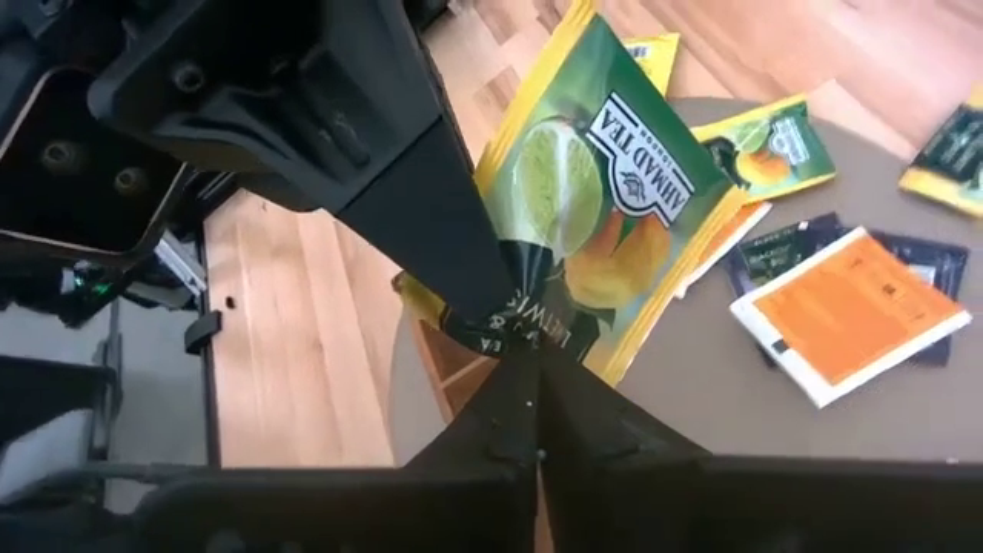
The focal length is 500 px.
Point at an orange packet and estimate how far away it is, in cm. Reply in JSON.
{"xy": [848, 314], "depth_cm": 25.1}
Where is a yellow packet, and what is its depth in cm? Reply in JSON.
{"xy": [608, 194], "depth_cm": 9.1}
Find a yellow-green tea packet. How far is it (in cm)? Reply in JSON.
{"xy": [765, 146], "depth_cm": 30.7}
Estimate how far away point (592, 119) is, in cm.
8.6
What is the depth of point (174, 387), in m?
1.97
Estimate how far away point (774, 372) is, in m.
0.27
